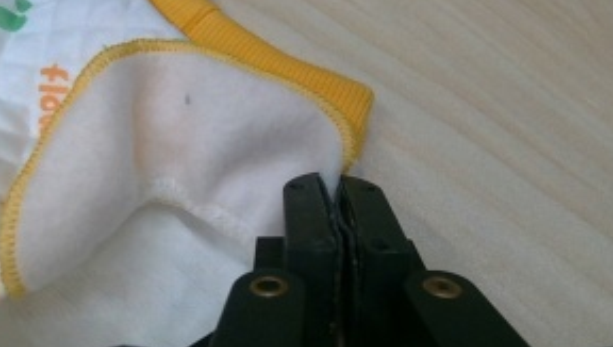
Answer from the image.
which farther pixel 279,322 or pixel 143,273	pixel 143,273
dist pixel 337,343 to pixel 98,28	0.082 meters
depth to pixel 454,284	0.071 meters
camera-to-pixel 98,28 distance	0.099 meters
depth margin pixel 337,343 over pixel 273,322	0.020 meters
